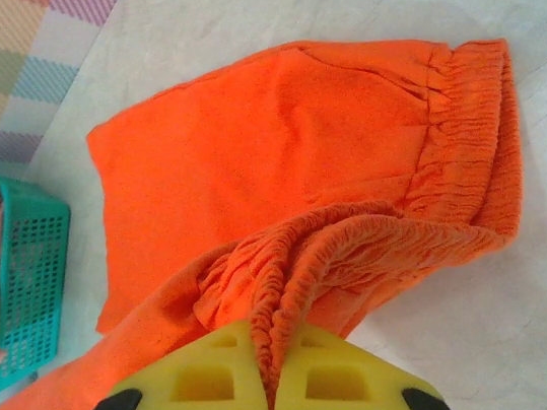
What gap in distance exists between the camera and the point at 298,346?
7.9 centimetres

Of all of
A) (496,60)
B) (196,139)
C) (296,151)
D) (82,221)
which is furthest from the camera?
(82,221)

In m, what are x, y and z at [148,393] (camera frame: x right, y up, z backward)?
(-0.020, -0.030, -0.062)

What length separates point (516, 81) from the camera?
245 millimetres

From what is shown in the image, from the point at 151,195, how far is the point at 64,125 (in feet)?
1.00

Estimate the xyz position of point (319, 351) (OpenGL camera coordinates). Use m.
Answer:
(0.009, -0.028, -0.076)

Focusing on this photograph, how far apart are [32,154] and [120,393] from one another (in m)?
0.82

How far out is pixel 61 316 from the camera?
2.208ft

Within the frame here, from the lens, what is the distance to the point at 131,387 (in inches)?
2.54

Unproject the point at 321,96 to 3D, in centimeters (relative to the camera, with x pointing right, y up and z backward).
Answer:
(3.8, 8.6, -31.7)

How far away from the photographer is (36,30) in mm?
535

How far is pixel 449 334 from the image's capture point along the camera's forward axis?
0.899ft

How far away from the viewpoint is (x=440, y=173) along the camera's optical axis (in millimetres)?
256

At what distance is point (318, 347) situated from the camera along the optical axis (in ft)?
0.26

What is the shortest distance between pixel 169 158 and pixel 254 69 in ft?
0.49

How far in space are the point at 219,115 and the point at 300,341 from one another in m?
0.34

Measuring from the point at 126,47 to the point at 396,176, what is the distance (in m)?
0.43

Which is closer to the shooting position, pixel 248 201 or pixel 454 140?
pixel 454 140

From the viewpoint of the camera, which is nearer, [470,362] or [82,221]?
[470,362]

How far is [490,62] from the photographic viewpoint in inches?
9.54

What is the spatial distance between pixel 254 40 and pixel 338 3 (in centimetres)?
9.3

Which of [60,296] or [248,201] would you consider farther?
[60,296]

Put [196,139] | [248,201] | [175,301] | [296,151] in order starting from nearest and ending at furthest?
[175,301], [296,151], [248,201], [196,139]
